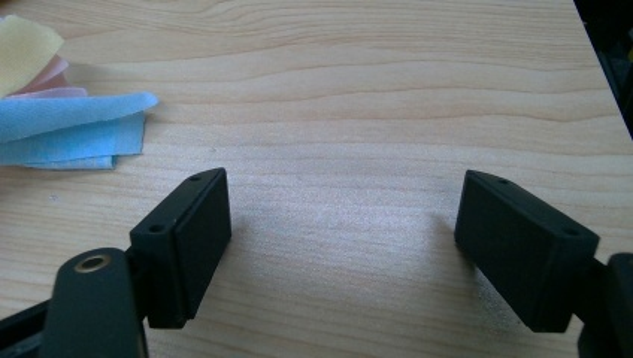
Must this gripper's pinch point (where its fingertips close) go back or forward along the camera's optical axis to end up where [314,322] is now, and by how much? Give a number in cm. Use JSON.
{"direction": "back", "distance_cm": 2.2}

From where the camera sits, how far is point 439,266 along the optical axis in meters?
0.097

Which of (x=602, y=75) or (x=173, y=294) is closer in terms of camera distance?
(x=173, y=294)

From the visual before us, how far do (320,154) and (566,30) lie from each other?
131 mm

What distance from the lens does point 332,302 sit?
9.3cm

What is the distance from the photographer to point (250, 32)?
0.147 metres

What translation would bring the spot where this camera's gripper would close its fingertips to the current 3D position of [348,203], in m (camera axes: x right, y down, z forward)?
(0.002, 0.002, -0.005)

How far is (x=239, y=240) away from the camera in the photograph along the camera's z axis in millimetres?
101

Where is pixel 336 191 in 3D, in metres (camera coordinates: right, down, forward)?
(0.007, 0.004, 0.109)

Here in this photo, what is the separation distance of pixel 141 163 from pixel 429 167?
0.101 metres

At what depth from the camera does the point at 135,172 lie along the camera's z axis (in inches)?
4.44

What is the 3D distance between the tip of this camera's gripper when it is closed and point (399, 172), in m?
0.022

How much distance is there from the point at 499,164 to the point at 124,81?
149mm

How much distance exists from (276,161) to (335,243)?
36 millimetres

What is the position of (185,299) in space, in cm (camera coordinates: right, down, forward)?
(-2.6, 2.4, 6.4)

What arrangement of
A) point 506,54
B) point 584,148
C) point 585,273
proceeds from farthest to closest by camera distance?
point 506,54, point 584,148, point 585,273

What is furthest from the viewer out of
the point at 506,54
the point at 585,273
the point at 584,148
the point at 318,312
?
the point at 506,54

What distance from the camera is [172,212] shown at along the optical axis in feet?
0.216

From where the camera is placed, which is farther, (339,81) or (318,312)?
(339,81)

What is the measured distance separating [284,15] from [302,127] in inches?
2.61

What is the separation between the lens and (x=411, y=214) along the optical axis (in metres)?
0.105

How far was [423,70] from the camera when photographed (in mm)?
135

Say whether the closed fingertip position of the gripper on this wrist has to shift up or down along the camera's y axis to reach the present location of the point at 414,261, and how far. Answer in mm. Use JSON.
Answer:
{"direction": "down", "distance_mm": 19}

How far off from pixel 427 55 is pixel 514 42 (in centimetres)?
4.1

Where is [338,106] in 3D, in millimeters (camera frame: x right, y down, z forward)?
(9, -28, 126)

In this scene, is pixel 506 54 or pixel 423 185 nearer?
pixel 423 185

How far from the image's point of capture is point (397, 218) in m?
0.104
